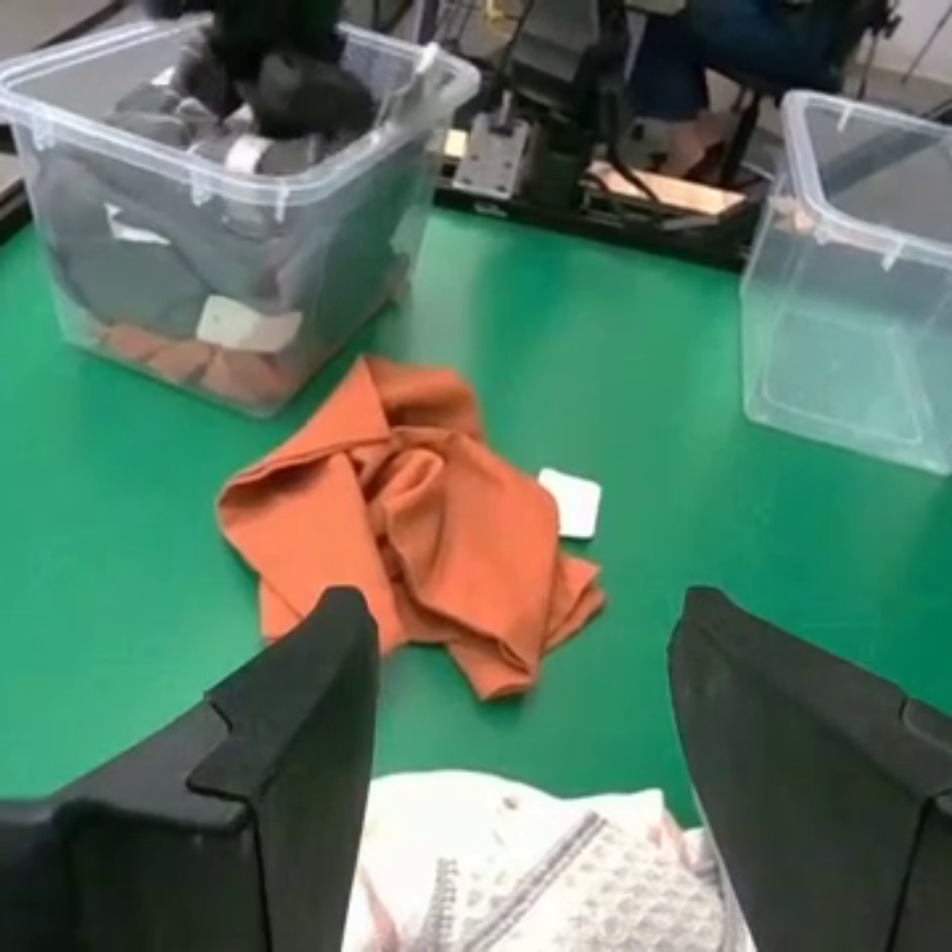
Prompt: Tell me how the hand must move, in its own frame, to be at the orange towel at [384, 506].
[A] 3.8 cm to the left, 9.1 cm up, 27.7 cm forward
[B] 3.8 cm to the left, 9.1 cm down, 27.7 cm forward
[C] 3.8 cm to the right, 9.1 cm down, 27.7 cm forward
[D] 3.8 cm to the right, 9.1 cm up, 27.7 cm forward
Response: [B] 3.8 cm to the left, 9.1 cm down, 27.7 cm forward

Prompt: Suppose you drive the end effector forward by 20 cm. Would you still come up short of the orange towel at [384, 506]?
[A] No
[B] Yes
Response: [B] Yes

